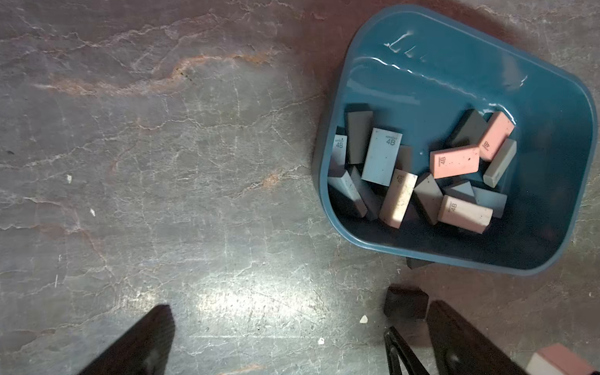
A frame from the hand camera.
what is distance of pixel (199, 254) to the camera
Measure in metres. The distance between the lens and pixel (199, 254) is 0.232 m.
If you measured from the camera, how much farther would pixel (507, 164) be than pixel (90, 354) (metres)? Behind pixel (90, 354), at a greater camera distance, sits pixel (507, 164), by 0.050 m.
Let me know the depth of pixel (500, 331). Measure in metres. Measured from the camera, pixel (500, 331) is 0.329 m away.
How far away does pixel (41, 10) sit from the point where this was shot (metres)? Pixel (41, 10) has a depth from the camera of 0.179 m.
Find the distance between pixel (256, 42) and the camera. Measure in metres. The distance from the camera to pixel (256, 42) is 0.214 m.
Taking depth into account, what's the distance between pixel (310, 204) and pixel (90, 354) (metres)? Measured in 3D, the distance from pixel (310, 204) to pixel (90, 354) is 0.218 m.
